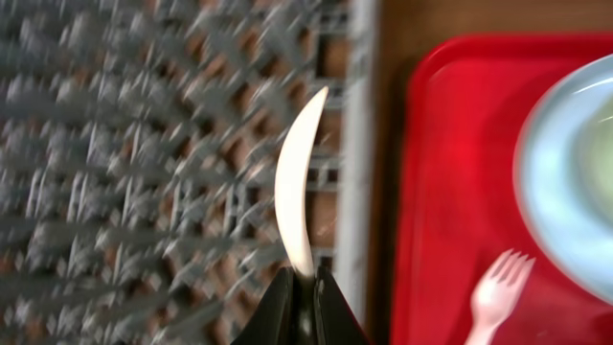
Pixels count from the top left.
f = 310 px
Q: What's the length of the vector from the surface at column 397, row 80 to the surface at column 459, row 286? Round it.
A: Close to 18 cm.
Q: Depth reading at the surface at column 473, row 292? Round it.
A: Maybe 24 cm.
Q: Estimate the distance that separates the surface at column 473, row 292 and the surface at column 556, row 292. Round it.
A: 6 cm
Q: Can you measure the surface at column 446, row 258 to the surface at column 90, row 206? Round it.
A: About 32 cm apart.
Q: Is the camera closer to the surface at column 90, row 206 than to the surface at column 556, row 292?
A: no
